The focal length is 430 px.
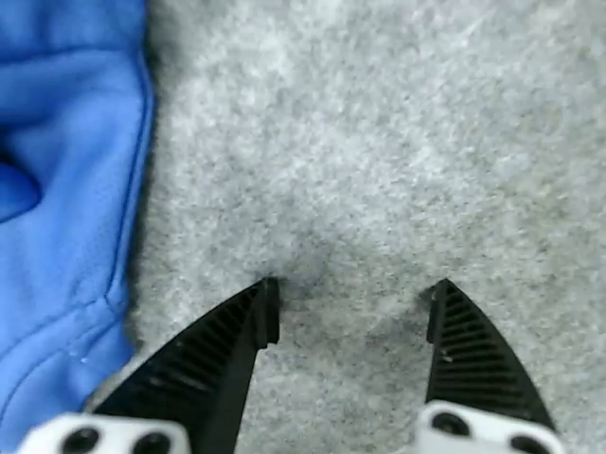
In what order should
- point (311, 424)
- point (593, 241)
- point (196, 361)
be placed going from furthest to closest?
1. point (311, 424)
2. point (593, 241)
3. point (196, 361)

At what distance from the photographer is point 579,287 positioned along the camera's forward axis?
0.412 ft

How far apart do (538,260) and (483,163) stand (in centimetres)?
3.5

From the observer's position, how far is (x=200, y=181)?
4.64 inches

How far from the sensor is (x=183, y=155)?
0.377 ft

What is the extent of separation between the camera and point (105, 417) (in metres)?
0.079

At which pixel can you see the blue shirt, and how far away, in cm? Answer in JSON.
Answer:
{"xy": [66, 170], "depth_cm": 10.8}

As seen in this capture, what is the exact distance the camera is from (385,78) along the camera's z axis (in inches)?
4.16

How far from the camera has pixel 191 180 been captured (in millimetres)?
118

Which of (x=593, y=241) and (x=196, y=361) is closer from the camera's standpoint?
(x=196, y=361)

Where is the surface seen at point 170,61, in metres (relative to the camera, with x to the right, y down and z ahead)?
(-0.030, -0.039, 0.106)

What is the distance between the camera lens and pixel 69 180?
4.27 inches

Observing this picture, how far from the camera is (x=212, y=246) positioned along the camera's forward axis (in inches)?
4.97

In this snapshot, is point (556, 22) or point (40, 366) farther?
point (40, 366)

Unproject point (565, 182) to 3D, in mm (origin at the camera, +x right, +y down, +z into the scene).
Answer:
(72, -10, 113)

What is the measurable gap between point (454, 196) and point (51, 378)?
0.416ft

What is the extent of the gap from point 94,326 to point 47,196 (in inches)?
1.49

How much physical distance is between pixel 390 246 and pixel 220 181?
0.169 feet
